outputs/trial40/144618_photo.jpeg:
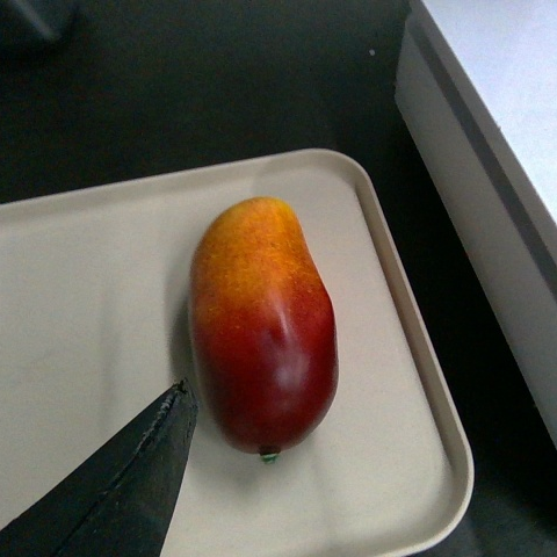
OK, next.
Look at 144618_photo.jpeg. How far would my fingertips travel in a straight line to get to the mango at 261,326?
8.7 cm in a straight line.
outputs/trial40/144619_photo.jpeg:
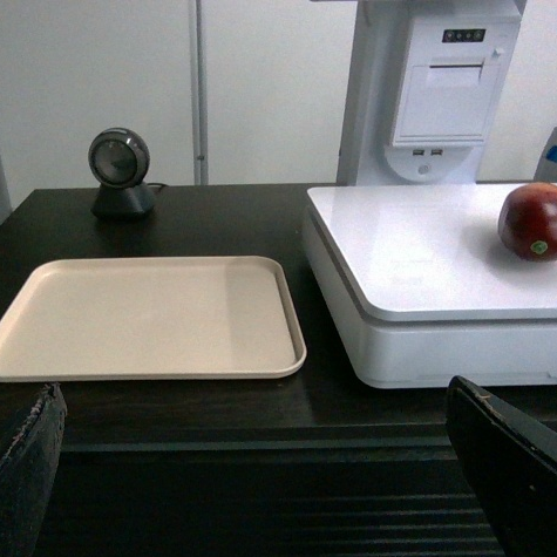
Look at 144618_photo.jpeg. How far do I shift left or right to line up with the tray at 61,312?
15.2 cm to the left or so.
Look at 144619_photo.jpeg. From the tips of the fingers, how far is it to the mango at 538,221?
That's about 38.8 cm.
